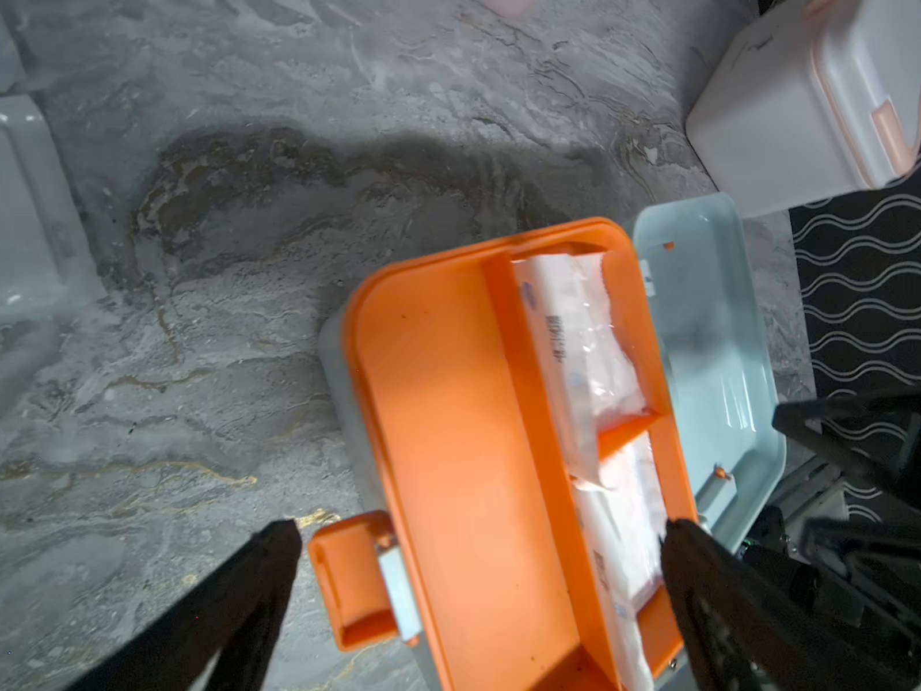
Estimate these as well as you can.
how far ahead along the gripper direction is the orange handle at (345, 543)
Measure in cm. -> Around 3.8 centimetres forward.
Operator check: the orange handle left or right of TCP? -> Left, as far as I can tell.
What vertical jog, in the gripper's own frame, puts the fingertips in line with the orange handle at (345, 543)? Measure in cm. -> The gripper should go 5.2 centimetres down.
